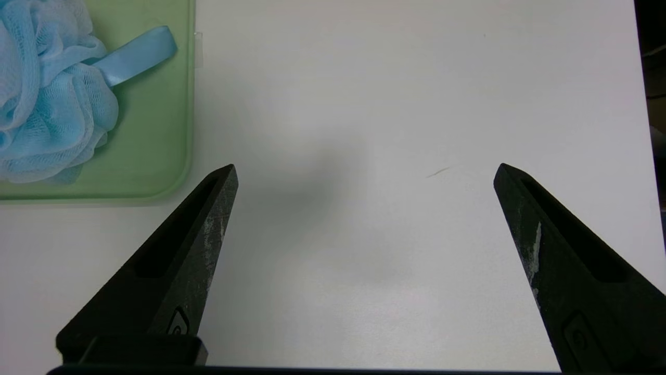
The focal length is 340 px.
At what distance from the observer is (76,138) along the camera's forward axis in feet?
0.69

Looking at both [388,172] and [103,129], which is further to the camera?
[388,172]

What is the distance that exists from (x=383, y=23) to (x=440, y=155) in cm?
12.7

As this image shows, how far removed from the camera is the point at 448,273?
273mm

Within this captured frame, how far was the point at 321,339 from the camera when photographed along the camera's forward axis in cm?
25.9

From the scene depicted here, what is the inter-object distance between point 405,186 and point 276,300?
0.449ft

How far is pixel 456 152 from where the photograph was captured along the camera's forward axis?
0.29 meters

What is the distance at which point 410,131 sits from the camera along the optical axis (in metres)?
0.29

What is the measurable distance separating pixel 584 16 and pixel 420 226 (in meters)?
0.26

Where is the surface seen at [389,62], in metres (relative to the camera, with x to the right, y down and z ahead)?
(0.046, -0.110, 0.292)

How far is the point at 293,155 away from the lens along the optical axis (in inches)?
10.81

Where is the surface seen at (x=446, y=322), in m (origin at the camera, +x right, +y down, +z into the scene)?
(0.088, 0.106, 0.268)

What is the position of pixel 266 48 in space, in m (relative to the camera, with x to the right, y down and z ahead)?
(-0.059, -0.119, 0.284)

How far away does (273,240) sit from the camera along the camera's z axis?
0.27 metres

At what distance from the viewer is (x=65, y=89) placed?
0.19 meters

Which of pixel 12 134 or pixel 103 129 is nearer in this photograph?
pixel 12 134

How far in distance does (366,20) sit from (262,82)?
0.11 meters

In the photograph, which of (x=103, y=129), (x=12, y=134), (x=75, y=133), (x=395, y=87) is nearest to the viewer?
(x=12, y=134)

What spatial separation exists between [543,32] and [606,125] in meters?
0.10

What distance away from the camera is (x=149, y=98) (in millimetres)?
269

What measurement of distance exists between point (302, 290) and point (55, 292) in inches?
7.16

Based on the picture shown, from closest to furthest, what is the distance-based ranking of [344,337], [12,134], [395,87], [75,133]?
[12,134]
[75,133]
[344,337]
[395,87]

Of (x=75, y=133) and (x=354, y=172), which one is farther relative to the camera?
(x=354, y=172)
